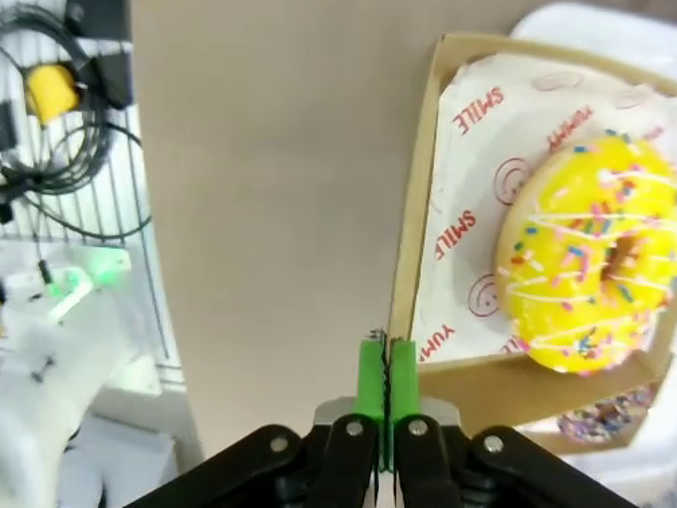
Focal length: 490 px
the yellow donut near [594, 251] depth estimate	15 cm
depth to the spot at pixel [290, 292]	39 cm
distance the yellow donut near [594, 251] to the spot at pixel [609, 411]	30 cm
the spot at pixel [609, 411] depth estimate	37 cm
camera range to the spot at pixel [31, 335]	48 cm
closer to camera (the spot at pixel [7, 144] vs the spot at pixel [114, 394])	the spot at pixel [7, 144]
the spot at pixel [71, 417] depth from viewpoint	46 cm
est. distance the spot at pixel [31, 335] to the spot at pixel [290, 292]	34 cm
